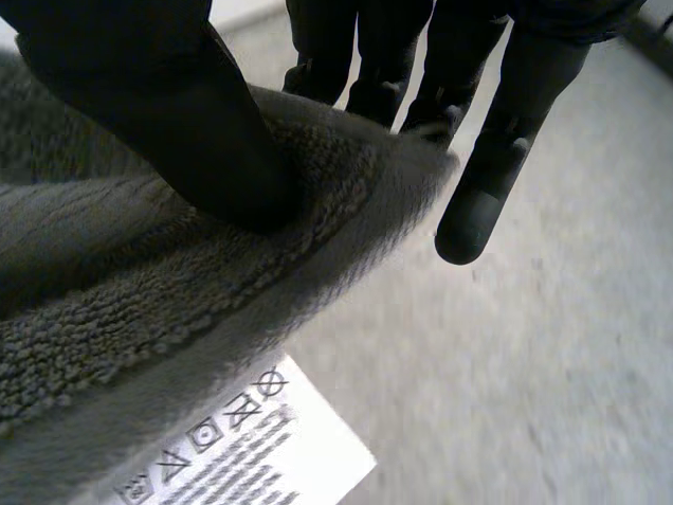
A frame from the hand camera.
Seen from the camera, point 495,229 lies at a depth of 820mm.
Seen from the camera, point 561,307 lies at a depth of 773mm.
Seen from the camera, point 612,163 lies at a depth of 926mm.
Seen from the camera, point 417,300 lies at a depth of 744mm.
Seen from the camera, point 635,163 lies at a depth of 935mm.
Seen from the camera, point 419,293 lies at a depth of 749mm.
